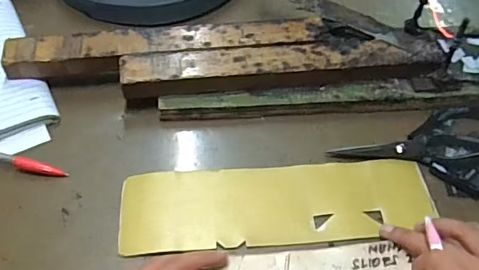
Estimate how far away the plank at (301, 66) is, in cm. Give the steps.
Edge pixels: (119, 78), (442, 52)
Physical size ≈ 32.3 cm
Apparent size = sqrt((442 - 119)^2 + (78 - 52)^2) = 324 px
Focal length ≈ 470 px
Distance = focal length * physical size / apparent size = 470 * 32.3 / 324 = 46.9 cm
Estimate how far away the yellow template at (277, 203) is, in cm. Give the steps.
Edge pixels: (119, 217), (432, 197)
Physical size ≈ 27.7 cm
Apparent size = sqrt((432 - 119)^2 + (217 - 197)^2) = 314 px
Distance = focal length * physical size / apparent size = 470 * 27.7 / 314 = 41.5 cm
